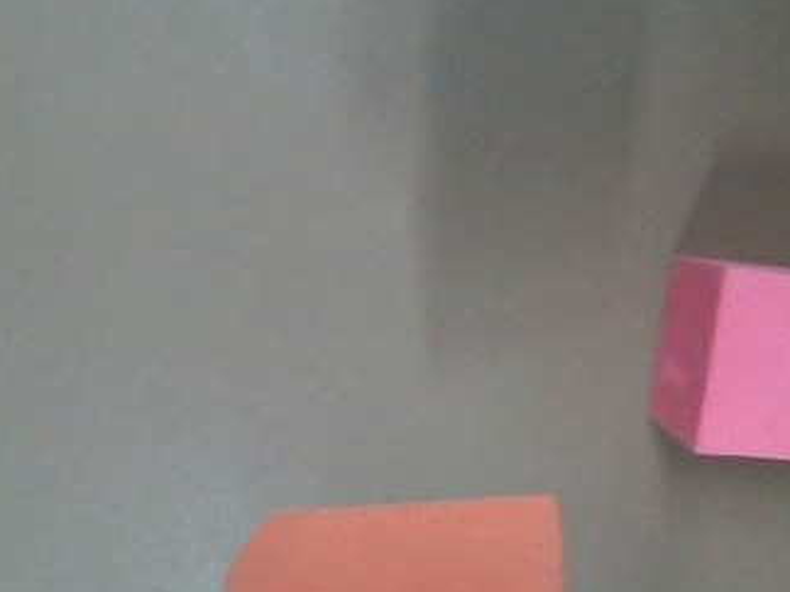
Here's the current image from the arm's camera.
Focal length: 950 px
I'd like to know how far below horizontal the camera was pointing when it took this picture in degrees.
Around 84°.
